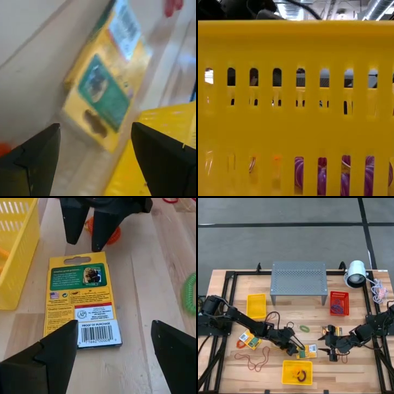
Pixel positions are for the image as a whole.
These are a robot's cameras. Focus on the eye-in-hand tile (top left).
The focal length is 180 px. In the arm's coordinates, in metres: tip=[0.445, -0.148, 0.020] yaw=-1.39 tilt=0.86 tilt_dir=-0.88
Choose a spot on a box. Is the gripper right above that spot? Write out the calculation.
Box: pixel (105, 93)
Going straight down, the gripper lands at: (83, 128)
Error right in the picture ≈ 0.024 m
Error up in the picture ≈ 0.024 m
Picture right, in the arm's axes = (cos(yaw), sin(yaw)) = (cos(-1.39), sin(-1.39)) = (0.180, -0.984)
Picture up, in the arm's axes = (-sin(yaw), cos(yaw)) = (0.984, 0.180)
Move = error right * picture right + error up * picture up = 0.024 * (0.180, -0.984) + 0.024 * (0.984, 0.180) = (0.028, -0.019) m
New position = tip + move = (0.445, -0.148) + (0.028, -0.019) = (0.473, -0.167) m
Length of the move = sqrt(0.028^2 + (-0.019)^2) = 0.034 m
Lined up (within 0.02 m)? 0.034 >= 0.02, so no
